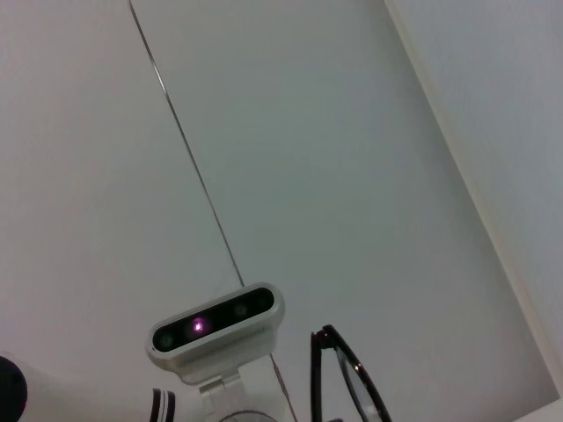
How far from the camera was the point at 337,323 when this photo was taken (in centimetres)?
73.3

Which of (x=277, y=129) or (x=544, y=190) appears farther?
(x=277, y=129)

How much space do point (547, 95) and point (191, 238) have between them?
0.458m

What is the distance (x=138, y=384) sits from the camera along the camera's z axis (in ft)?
2.264

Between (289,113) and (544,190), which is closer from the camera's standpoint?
(544,190)

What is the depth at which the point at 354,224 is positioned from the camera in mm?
747

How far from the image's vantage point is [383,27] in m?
0.779

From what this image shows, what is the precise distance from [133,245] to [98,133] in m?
0.156

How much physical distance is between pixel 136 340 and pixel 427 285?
40.3 centimetres

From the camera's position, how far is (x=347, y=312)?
2.417ft

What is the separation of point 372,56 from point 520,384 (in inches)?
20.32

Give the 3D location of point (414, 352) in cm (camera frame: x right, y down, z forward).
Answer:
(17.7, 19.4, 74.9)

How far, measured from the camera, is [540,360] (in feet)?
2.541

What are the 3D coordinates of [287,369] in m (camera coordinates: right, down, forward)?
(-0.001, 0.210, 0.719)

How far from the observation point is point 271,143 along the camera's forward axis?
2.428 ft

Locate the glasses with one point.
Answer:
(348, 378)

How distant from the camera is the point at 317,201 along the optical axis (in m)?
0.742

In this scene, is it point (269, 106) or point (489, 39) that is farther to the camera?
point (269, 106)
